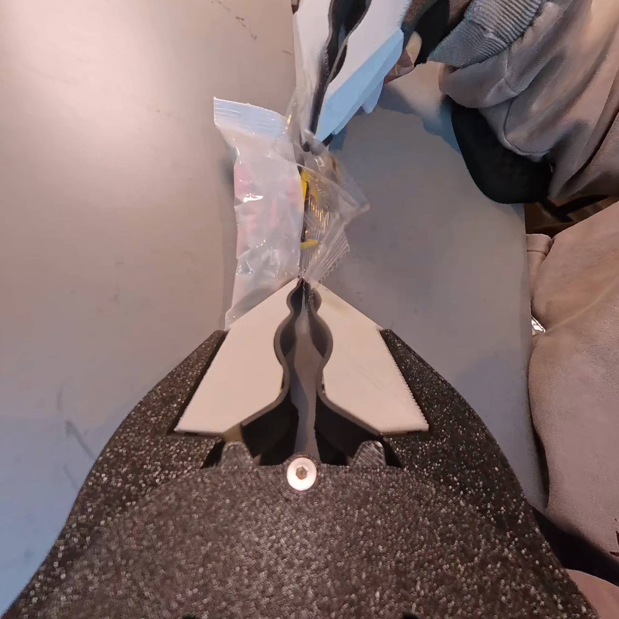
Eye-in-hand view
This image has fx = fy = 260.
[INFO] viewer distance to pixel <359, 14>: 15.3 centimeters.
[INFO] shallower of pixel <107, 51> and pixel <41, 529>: Pixel <41, 529>.
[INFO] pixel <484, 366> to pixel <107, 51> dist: 33.5 centimeters.
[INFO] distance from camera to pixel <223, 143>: 16.0 centimeters.
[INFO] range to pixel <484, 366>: 22.8 centimeters.
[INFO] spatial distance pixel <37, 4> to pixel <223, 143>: 10.1 centimeters.
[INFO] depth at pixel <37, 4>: 13.0 centimeters.
